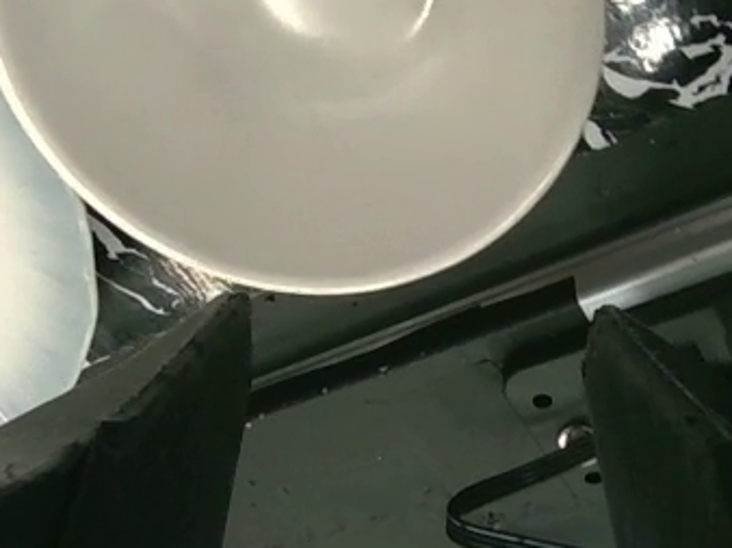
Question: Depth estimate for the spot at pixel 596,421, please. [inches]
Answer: 5.6 inches

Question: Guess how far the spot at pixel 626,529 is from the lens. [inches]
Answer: 4.8 inches

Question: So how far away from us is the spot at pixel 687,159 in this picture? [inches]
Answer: 9.2 inches

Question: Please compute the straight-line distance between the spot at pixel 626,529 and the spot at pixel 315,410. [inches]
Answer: 7.1 inches

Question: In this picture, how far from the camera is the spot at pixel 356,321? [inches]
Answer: 11.1 inches

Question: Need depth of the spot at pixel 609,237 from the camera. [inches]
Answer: 10.0 inches

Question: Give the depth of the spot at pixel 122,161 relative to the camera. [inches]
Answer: 7.3 inches

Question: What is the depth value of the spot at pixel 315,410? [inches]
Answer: 11.6 inches

